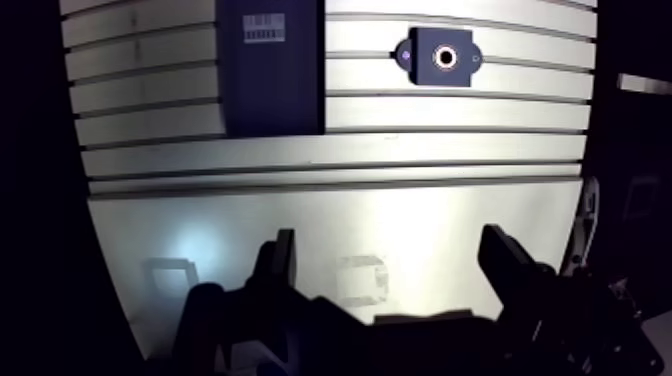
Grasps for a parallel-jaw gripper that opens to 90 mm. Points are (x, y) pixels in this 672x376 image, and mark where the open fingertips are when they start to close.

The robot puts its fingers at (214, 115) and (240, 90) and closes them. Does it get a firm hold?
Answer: Yes

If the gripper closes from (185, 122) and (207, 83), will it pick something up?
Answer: No

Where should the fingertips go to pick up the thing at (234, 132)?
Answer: [[218, 117], [238, 109]]

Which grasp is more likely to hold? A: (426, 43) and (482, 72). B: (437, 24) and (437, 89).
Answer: B

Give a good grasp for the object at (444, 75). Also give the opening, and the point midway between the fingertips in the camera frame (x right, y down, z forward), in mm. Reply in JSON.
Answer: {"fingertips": [[439, 90], [441, 23]], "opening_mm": 90, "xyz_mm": [155, -175, 459]}

